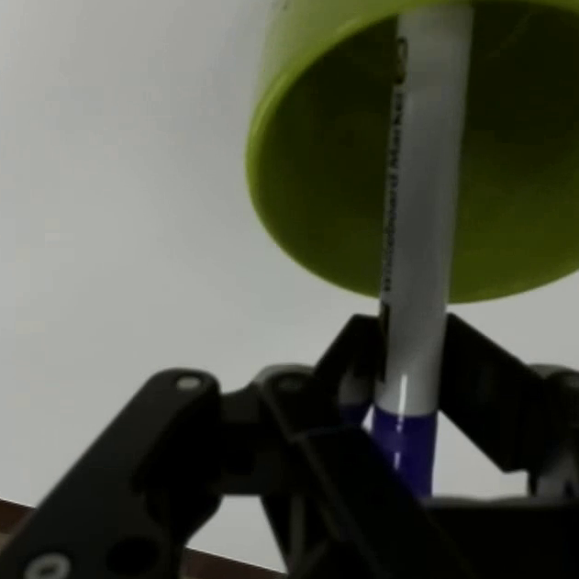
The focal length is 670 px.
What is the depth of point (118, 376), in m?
0.419
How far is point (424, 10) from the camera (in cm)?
13.3
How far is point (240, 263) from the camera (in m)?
0.319
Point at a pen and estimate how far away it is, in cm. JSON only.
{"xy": [423, 206], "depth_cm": 14.2}
